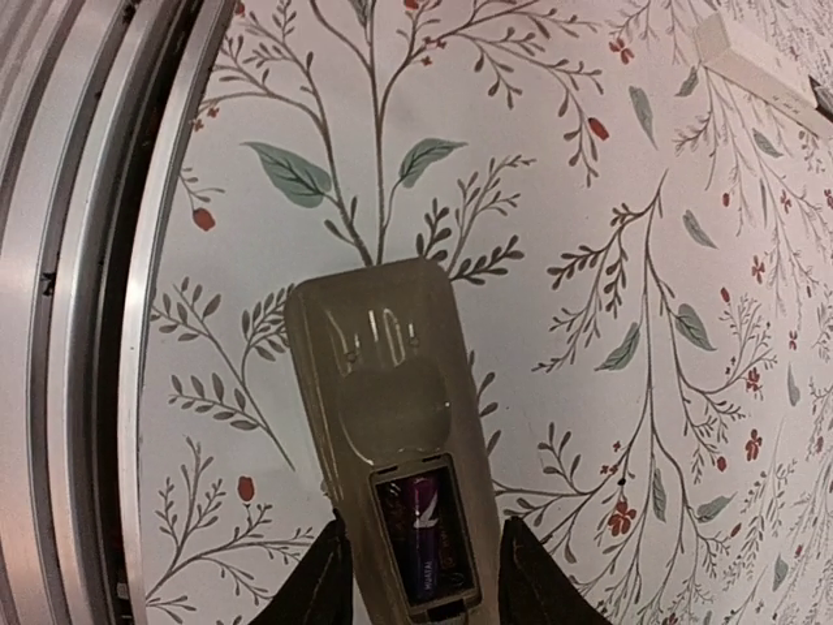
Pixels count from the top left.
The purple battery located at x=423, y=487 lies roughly 26 millimetres from the fingertips.
